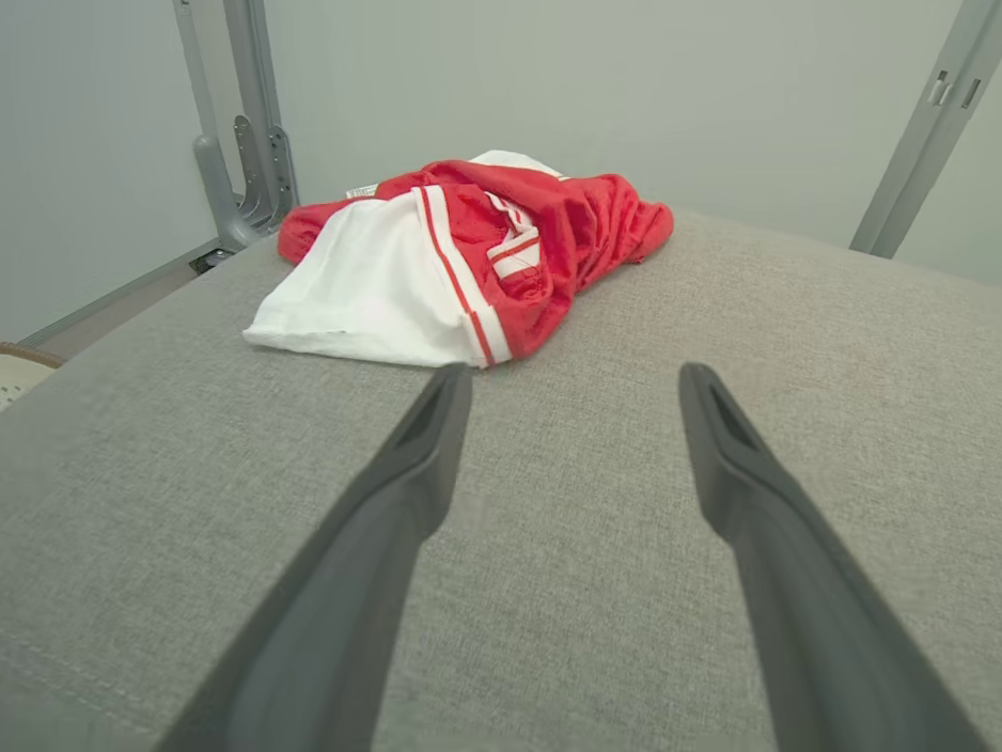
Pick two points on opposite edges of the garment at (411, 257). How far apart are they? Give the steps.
Real span ≈ 23.0 cm
Endpoints: (282, 255), (641, 261)
Span in the image = √((641 - 282)² + (261 - 255)²) = 359 px
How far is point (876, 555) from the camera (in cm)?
20.4
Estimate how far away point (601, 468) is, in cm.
22.3
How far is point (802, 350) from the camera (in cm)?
30.2
